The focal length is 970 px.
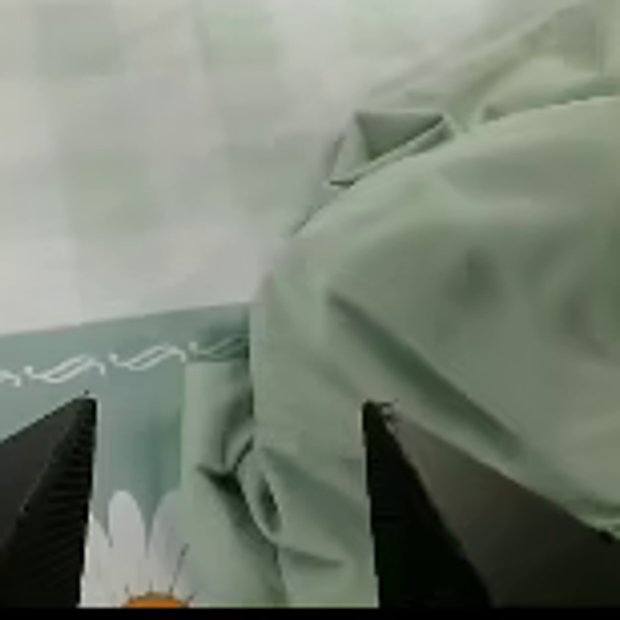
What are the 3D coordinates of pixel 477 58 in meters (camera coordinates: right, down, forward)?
(0.086, -0.130, 0.501)

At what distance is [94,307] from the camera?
0.40m

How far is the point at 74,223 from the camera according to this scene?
0.41 meters

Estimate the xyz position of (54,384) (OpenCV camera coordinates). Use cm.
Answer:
(-10.2, 3.0, 38.2)

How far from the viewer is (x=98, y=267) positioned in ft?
1.32

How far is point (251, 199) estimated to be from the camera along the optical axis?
0.44m

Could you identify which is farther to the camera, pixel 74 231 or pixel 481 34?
pixel 481 34

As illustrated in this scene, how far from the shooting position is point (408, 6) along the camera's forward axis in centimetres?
49.8

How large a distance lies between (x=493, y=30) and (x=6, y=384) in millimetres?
309

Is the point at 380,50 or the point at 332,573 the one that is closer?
the point at 332,573

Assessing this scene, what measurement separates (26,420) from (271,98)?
19.0 cm

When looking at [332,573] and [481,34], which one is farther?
[481,34]

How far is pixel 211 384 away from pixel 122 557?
0.08 meters

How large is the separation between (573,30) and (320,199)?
188 mm

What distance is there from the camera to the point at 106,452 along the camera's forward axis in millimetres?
381

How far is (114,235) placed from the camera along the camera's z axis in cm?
41.0

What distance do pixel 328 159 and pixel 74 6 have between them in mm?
137

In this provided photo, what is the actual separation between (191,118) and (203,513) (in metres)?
0.18

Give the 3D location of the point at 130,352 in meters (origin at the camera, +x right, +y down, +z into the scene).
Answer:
(-0.074, 0.018, 0.396)

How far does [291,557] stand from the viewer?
0.39m

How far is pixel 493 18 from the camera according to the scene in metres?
0.51
